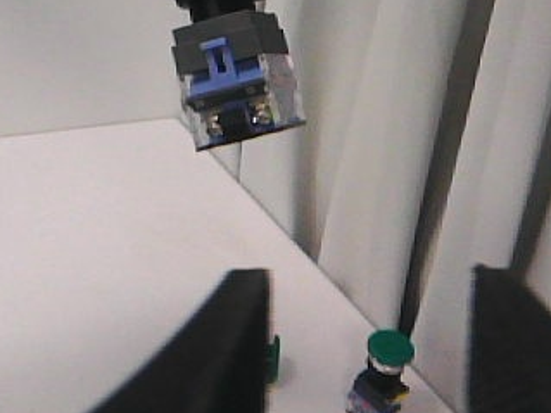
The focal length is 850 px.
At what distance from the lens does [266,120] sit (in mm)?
256

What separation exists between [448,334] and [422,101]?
0.640 ft

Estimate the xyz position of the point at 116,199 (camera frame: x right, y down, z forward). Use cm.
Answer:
(-16.3, -0.8, 90.6)

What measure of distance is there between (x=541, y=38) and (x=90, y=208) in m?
0.508

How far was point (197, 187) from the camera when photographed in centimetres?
94.9

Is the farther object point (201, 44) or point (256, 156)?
point (256, 156)

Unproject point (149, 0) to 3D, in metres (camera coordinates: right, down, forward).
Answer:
(-0.141, -0.230, 0.955)

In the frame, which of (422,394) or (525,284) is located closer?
(525,284)

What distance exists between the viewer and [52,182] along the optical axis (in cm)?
91.3

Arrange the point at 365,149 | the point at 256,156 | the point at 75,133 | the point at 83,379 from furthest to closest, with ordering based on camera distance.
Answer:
the point at 75,133
the point at 256,156
the point at 365,149
the point at 83,379

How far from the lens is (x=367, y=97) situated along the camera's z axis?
2.399 ft

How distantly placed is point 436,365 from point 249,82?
0.532 meters

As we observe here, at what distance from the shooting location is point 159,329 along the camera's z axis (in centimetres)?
76.0

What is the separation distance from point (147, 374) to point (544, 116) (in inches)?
20.67

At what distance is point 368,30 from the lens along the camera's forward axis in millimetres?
730

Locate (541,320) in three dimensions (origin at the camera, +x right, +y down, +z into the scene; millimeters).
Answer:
(30, 13, 95)

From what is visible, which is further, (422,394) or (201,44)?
(422,394)

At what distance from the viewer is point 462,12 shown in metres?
0.630

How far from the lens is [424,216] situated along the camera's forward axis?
2.409 ft

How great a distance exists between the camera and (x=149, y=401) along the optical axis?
3.26 inches

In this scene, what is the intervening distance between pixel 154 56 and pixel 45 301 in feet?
1.147

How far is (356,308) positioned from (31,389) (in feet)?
0.971

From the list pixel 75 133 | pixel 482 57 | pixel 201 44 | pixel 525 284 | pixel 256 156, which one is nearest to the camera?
pixel 201 44
